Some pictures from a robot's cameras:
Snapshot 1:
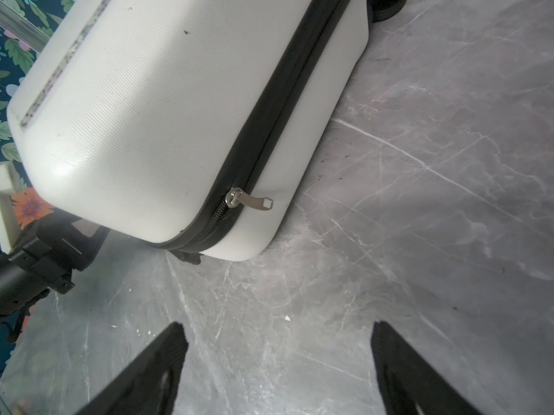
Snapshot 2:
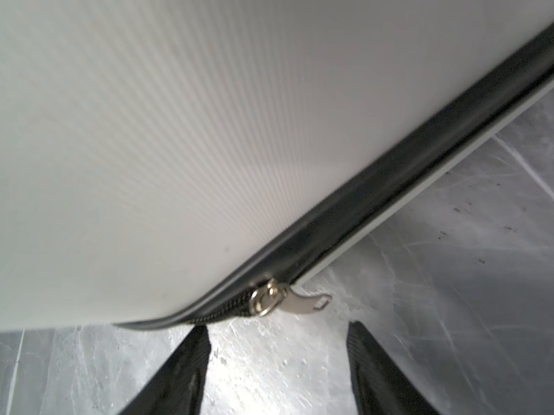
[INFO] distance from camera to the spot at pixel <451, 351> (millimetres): 143
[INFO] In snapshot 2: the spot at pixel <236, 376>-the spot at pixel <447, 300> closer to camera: spot at pixel <447, 300>
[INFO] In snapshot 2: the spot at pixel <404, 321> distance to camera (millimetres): 155
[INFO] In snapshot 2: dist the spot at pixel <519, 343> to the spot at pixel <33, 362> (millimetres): 420
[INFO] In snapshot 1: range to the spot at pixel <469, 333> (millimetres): 165
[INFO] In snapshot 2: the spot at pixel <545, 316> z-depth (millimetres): 135
